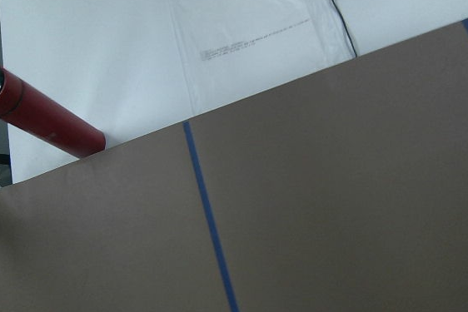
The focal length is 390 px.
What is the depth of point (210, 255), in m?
0.50
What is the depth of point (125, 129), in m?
0.71
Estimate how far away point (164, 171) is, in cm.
54.8
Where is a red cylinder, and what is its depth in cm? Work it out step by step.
Position in the image: (41, 119)
Endpoints: (27, 131), (49, 98)
Size in pixels = √((49 - 27)² + (131 - 98)²) = 40 px
Physical size ≈ 5.9 cm
Distance from the camera = focal length × physical size / size in pixels = 390 × 5.9 / 40 = 57.5 cm
